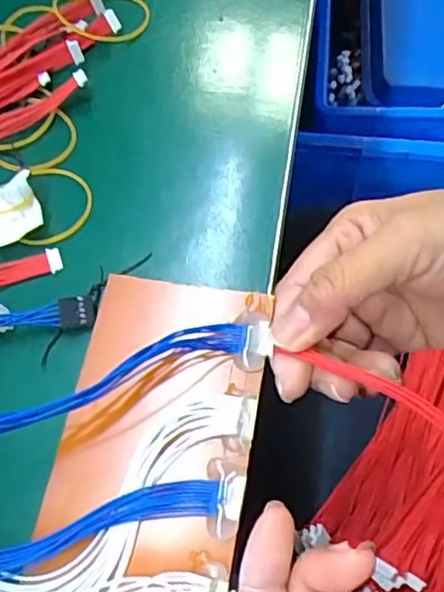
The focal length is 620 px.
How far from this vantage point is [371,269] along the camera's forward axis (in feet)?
0.749

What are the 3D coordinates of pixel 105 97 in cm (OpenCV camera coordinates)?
(-6.1, -10.5, 32.6)

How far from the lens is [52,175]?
0.995 feet

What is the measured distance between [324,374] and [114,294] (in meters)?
0.096

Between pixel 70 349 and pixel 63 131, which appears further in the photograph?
pixel 63 131

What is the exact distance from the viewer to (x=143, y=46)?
34.0 centimetres

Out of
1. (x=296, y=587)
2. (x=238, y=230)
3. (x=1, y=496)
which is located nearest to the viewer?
(x=296, y=587)

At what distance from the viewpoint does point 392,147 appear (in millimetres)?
639

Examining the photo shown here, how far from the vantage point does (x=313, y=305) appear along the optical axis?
236 millimetres

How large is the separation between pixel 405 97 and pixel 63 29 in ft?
1.555

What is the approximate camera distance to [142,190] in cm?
30.1

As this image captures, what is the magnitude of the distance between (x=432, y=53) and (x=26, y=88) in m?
0.537

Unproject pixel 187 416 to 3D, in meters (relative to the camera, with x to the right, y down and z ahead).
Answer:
(-0.013, 0.045, 0.239)

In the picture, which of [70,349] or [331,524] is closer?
[70,349]

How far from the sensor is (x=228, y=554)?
0.221 m

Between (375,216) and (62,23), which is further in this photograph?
(62,23)

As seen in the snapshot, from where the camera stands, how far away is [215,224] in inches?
11.29

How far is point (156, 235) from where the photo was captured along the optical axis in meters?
0.288

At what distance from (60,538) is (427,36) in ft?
2.266

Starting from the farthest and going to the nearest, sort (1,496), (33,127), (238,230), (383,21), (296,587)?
(383,21)
(33,127)
(238,230)
(1,496)
(296,587)

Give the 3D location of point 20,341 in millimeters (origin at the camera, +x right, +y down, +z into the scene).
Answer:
(-87, 19, 274)

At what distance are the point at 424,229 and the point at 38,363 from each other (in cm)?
16.9

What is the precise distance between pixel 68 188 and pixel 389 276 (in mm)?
161
